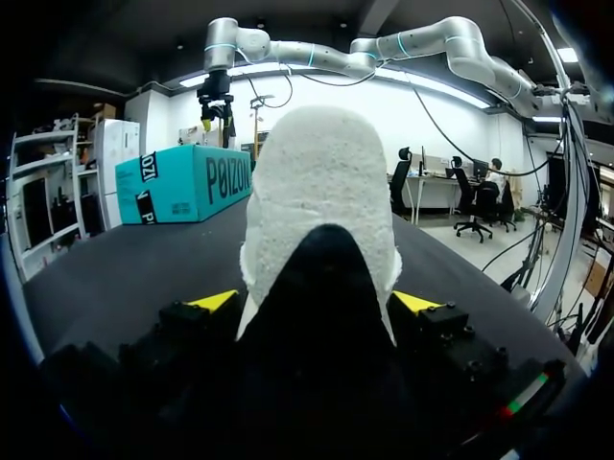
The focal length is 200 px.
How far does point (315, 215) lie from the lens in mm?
67

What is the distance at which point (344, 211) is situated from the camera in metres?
0.067

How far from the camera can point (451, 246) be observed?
1.988 meters

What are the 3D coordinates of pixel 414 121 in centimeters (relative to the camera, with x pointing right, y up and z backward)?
(177.6, 179.1, -280.2)

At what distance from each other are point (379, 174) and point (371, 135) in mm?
15

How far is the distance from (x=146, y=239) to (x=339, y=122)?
370mm

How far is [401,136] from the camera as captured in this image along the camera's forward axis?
2.901m

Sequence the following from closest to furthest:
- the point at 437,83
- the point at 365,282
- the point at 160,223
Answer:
1. the point at 365,282
2. the point at 160,223
3. the point at 437,83

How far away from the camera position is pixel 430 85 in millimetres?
2376

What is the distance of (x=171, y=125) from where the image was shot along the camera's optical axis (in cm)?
269.2

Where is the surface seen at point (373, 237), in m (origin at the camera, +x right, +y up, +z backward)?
(0.022, -0.004, -0.070)

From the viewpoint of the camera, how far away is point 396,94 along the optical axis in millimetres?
2664

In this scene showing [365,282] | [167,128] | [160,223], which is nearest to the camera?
[365,282]

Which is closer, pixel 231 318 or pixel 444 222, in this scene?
pixel 231 318

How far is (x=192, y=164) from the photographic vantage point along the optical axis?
12.85 inches

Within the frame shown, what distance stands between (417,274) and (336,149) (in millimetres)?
162

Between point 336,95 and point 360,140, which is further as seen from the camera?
point 336,95

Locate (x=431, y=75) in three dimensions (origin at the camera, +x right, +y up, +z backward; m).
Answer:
(1.938, 2.432, -2.140)

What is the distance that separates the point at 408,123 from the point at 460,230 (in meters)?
1.942

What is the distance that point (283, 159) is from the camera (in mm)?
66

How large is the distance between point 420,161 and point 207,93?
3198 millimetres

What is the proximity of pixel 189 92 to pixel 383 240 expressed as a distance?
13.447ft

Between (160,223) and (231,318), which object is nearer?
(231,318)
